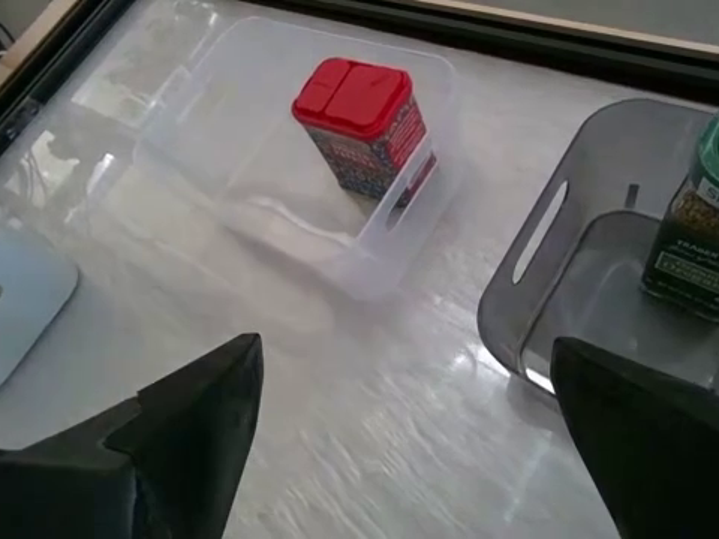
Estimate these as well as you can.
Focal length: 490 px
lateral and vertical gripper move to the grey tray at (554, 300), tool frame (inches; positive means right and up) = [3.9, -2.2]
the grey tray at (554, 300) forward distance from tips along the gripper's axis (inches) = 6.3
